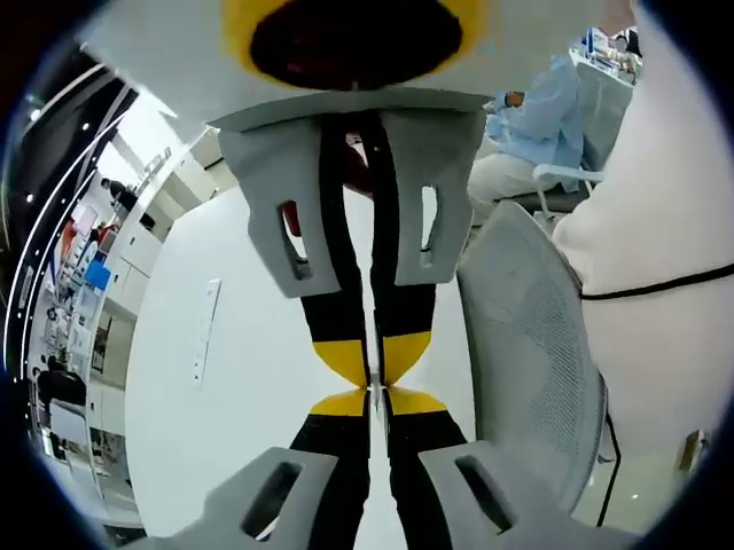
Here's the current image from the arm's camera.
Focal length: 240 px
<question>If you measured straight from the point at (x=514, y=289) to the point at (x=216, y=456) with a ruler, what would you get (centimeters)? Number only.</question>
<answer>64.8</answer>
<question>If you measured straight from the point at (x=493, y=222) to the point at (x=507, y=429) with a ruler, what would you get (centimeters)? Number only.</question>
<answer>29.9</answer>
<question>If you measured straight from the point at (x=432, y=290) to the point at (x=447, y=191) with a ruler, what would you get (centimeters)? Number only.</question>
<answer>3.7</answer>
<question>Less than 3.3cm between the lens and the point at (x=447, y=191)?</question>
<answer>no</answer>
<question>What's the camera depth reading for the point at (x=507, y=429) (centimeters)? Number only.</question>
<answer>25.3</answer>
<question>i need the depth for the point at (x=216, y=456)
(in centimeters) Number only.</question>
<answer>32.9</answer>
